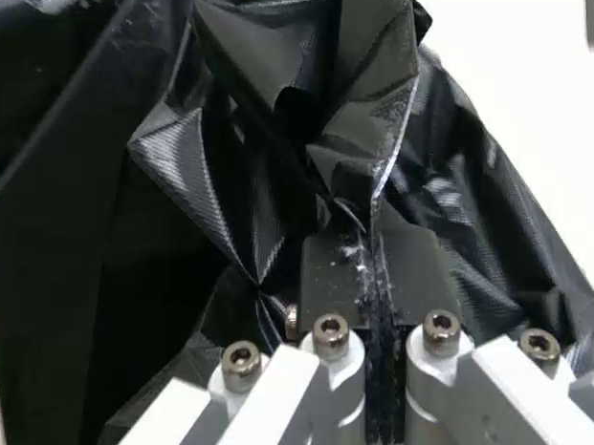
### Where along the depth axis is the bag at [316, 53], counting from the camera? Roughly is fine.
Around 0.16 m.

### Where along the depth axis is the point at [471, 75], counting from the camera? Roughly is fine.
Around 0.44 m.

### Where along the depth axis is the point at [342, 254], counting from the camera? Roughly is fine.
Around 0.13 m.

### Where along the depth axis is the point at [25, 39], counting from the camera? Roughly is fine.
Around 0.27 m.

